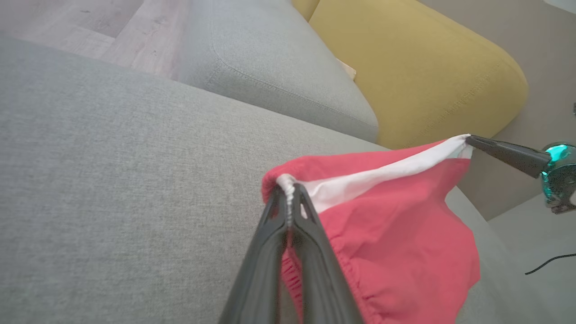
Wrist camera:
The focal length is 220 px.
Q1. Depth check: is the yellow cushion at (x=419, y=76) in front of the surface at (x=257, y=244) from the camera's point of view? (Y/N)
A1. N

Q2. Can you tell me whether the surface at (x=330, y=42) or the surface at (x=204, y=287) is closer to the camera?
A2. Should be the surface at (x=204, y=287).

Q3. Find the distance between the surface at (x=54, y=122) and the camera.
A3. I'd estimate 14.7 cm.

